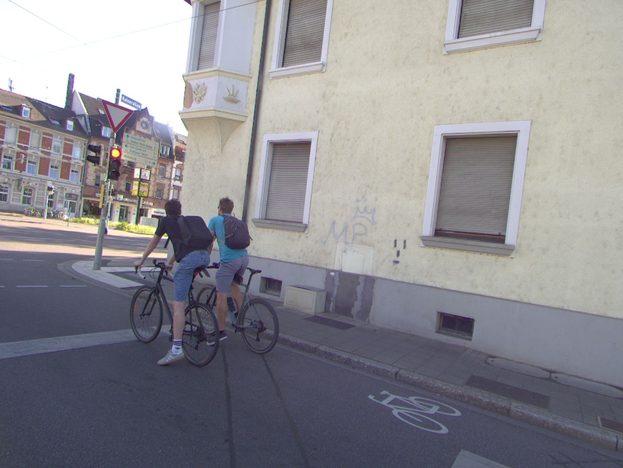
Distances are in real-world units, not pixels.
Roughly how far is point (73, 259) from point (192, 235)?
10.2m

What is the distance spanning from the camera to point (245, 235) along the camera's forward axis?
206 inches

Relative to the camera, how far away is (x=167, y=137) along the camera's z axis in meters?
69.8

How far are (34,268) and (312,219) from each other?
696cm

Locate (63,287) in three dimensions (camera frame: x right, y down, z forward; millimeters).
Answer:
(-4907, 1025, 7860)

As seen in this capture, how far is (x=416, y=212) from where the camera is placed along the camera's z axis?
6.88m

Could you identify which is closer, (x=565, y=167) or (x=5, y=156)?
(x=565, y=167)

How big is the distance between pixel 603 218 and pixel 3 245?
16.3 metres

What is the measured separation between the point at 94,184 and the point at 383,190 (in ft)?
198

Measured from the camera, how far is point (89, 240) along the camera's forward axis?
20.0 metres

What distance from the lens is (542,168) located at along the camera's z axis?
19.0 feet

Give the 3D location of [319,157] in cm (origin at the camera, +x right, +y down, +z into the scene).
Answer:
(18, -154, 814)

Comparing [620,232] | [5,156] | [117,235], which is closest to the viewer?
[620,232]

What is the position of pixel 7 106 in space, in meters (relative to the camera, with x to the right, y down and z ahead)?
(-37.58, -15.18, 49.97)

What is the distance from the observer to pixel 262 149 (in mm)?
9052

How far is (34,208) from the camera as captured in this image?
5168 cm

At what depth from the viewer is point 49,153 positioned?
173ft

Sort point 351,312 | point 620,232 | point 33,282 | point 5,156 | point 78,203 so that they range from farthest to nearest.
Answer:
point 78,203, point 5,156, point 33,282, point 351,312, point 620,232

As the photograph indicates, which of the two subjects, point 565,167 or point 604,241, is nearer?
point 604,241

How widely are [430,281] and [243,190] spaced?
16.2ft

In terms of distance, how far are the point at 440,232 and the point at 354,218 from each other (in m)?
1.69

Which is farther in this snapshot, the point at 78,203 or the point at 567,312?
the point at 78,203

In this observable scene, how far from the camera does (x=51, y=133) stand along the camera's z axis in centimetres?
5276
